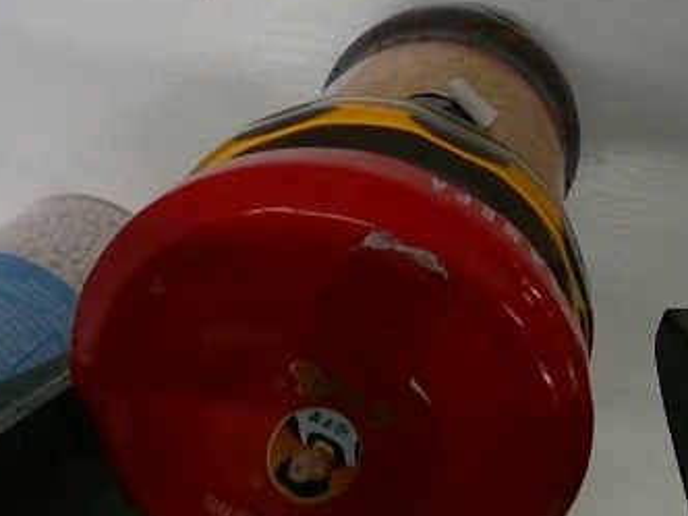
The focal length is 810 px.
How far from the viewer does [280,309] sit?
0.097 meters

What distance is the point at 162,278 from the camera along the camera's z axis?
0.323 ft

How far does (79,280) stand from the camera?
0.729ft

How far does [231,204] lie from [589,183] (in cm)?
14.5

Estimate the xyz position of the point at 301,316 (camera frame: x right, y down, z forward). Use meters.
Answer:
(-0.005, 0.007, 0.097)

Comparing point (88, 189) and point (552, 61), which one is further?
point (88, 189)

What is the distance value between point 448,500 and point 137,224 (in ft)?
0.166

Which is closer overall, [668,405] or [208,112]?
[668,405]

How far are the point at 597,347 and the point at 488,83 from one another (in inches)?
4.13

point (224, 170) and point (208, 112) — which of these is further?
point (208, 112)

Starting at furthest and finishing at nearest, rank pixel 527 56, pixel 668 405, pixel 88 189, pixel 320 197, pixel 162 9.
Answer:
pixel 88 189 > pixel 162 9 > pixel 527 56 > pixel 668 405 > pixel 320 197

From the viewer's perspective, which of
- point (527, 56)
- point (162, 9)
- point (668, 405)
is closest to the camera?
point (668, 405)

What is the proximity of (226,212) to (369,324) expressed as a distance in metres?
0.021

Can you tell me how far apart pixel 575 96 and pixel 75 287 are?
0.454 ft

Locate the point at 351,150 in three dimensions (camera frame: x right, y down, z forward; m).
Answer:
(0.001, -0.014, 0.103)

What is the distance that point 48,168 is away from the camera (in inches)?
9.94

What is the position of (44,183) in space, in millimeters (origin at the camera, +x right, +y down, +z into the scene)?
(-89, -23, 255)

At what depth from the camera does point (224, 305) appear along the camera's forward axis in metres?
0.098

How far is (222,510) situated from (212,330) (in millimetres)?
27

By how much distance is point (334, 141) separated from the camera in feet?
0.346

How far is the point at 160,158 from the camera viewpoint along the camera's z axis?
242 millimetres

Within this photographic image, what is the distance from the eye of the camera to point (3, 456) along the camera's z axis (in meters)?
0.097

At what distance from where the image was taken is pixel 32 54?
0.238 metres
